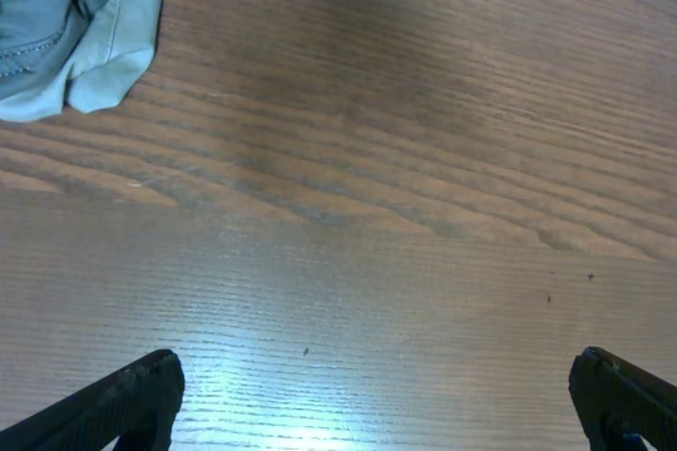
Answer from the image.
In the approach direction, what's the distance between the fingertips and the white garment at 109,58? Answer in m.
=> 0.164 meters
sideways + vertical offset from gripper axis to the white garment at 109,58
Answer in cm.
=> 14.5 centimeters to the left, 5.8 centimeters up
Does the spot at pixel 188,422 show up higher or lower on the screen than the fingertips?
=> lower
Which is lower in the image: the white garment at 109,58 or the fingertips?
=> the fingertips
